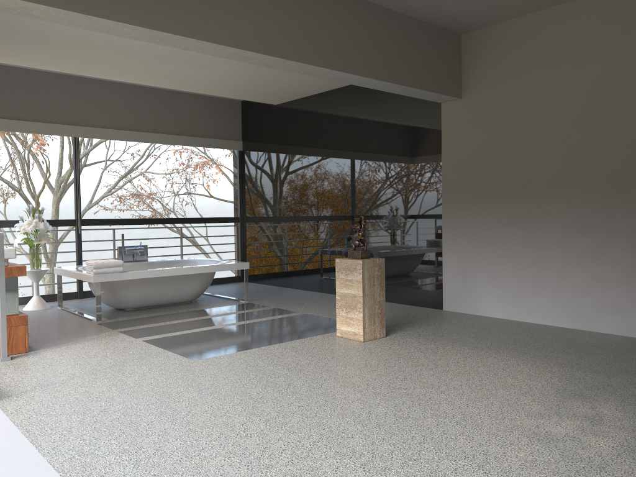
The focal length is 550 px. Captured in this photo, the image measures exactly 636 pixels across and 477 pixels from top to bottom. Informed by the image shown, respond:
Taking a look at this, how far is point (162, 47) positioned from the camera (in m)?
5.51

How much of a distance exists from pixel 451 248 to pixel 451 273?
282 millimetres

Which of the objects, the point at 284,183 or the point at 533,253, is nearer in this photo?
the point at 533,253

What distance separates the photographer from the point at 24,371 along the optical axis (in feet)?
12.9

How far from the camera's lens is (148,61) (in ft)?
19.6

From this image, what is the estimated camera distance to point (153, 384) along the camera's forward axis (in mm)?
3564

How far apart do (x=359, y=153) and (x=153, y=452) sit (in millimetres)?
5164

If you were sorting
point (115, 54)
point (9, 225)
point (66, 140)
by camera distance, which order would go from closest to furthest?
point (115, 54), point (9, 225), point (66, 140)

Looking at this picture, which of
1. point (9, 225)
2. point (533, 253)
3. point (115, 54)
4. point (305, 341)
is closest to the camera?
point (305, 341)

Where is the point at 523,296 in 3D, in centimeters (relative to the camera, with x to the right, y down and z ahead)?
(204, 63, 546)

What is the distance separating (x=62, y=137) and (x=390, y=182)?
54.7 ft

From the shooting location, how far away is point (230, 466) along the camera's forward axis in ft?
7.80

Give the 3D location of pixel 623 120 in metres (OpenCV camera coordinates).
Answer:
(2.62, -0.96, 4.72)

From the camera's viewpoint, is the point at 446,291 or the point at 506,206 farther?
the point at 446,291

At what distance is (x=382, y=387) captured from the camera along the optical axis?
3.43 m

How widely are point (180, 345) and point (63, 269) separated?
260cm

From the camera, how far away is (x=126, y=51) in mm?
5611

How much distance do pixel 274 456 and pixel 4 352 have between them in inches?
112

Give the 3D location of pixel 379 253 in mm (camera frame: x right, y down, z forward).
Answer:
(765, 252, 6891)

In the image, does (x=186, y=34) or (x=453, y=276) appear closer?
(x=186, y=34)

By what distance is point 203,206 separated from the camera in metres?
10.6

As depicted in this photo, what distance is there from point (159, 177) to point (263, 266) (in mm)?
2741

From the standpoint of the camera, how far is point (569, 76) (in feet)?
16.6
